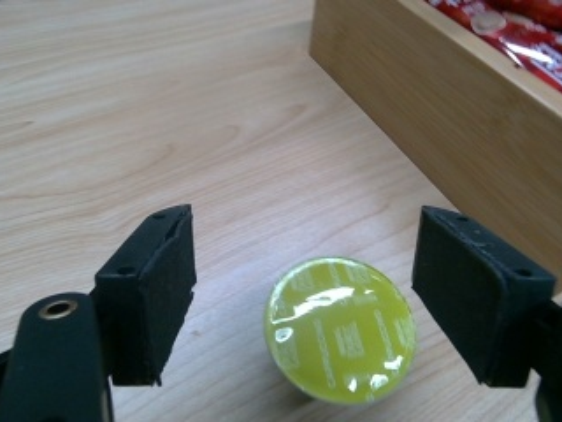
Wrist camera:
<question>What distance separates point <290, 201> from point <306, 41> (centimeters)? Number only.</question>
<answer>17</answer>
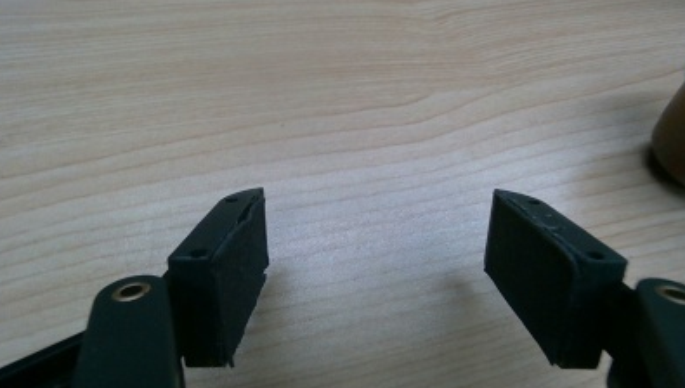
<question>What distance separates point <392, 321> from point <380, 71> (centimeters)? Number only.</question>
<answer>10</answer>
